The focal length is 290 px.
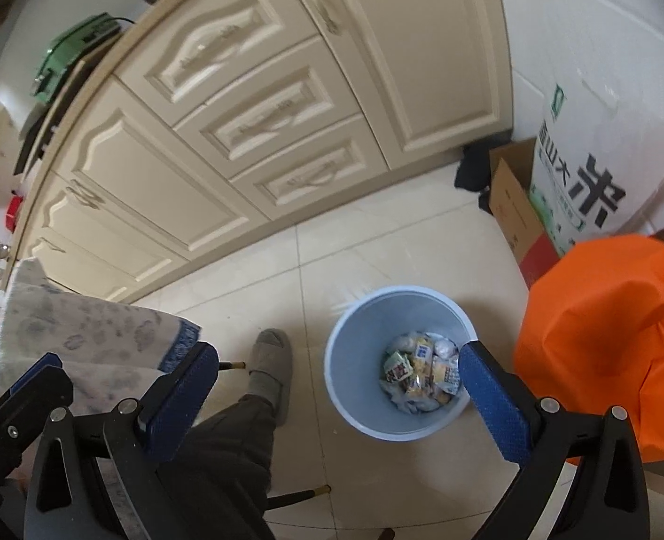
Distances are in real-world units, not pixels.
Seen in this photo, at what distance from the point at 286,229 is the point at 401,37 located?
731mm

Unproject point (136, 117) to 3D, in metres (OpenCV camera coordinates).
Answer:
(-0.472, -0.360, 0.507)

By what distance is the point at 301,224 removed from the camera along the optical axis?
1.002m

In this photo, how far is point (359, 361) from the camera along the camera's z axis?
567 mm

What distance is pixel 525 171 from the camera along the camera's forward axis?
0.563 m

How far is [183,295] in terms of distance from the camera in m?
1.142

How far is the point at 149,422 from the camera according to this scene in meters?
0.063

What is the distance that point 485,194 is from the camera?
2.387 ft

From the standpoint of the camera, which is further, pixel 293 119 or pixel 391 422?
pixel 293 119

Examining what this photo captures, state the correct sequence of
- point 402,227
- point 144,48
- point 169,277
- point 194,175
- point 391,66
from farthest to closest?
point 169,277, point 402,227, point 194,175, point 391,66, point 144,48

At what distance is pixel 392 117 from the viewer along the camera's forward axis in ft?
2.153

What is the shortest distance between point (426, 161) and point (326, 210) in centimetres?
37.3

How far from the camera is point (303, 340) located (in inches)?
32.55

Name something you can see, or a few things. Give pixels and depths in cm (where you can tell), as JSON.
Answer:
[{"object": "white rice sack", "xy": [592, 172]}, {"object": "orange bag", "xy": [625, 327]}, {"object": "cardboard box", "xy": [512, 205], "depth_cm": 55.2}]

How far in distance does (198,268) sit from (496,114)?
1.238 meters

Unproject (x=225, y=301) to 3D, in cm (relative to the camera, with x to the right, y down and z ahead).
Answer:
(-39.5, 11.9, 102.0)

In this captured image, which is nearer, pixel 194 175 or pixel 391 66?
pixel 391 66

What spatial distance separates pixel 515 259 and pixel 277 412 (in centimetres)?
75.5
